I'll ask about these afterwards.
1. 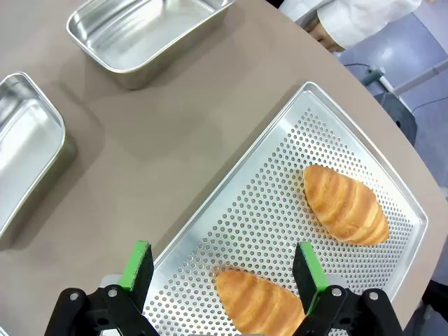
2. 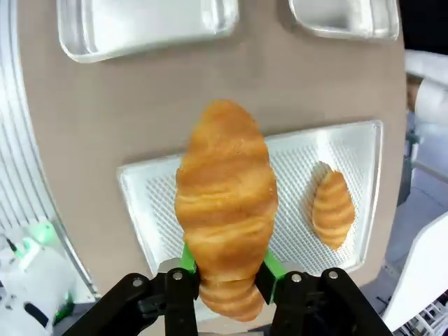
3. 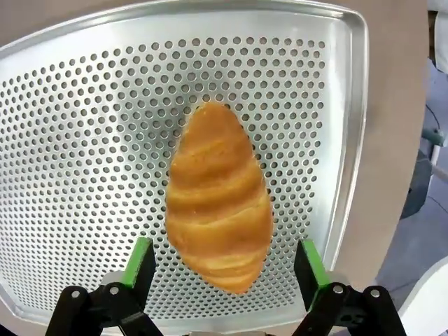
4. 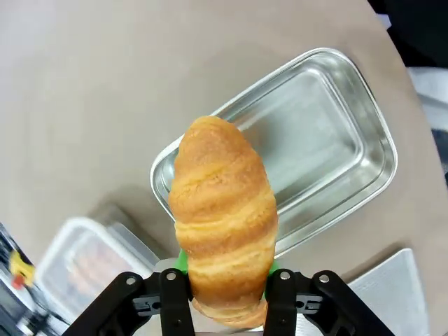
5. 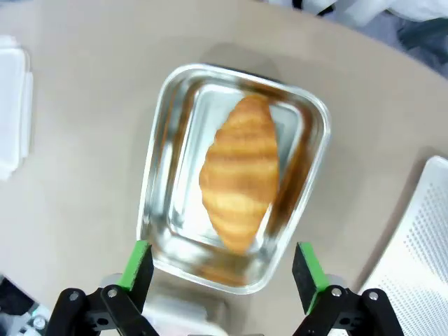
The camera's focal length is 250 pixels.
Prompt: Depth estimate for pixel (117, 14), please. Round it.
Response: Estimated at 8 inches.

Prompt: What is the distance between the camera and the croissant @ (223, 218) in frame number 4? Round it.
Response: Looks like 4 inches.

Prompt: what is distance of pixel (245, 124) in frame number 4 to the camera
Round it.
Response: Close to 9 inches.

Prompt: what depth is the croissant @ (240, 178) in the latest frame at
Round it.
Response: Around 8 inches.

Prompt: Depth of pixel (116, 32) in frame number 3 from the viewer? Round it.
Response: Approximately 5 inches.

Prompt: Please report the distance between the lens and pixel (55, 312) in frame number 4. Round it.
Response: Approximately 24 inches.

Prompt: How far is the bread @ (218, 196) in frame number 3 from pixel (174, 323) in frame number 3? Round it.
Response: It's about 8 inches.

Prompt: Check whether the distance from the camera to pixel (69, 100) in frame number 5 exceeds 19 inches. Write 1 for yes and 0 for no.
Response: 0

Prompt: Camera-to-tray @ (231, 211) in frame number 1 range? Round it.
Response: 10 inches from the camera.

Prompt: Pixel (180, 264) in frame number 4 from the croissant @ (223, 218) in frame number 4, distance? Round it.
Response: I'd say 1 inch.

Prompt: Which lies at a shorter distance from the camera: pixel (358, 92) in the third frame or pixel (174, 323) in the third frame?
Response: Pixel (358, 92) in the third frame, by the look of it.

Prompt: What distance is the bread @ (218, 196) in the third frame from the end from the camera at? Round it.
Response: 5 inches or so.

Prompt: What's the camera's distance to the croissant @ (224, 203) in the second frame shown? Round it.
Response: I'd say 4 inches.

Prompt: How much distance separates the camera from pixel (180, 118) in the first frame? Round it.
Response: Looks like 11 inches.

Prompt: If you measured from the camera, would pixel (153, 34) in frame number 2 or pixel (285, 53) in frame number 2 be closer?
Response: That's pixel (153, 34) in frame number 2.

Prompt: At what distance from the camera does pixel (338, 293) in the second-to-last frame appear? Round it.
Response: I'd estimate 3 inches.

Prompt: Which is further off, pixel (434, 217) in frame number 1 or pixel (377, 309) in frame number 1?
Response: I think pixel (434, 217) in frame number 1.

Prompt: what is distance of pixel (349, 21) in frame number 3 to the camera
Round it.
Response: Depth: 5 inches.

